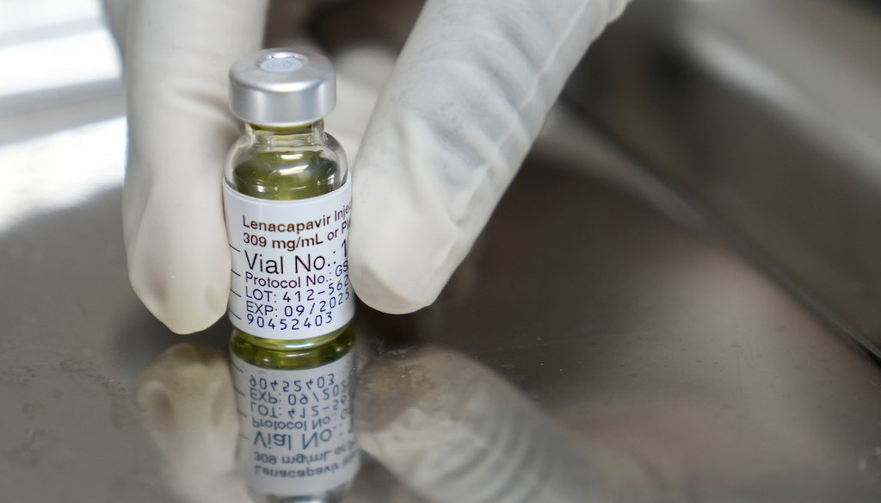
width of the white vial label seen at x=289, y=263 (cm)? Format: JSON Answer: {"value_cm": 1.5}
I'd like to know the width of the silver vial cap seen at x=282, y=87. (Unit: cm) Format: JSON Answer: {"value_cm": 1.3}
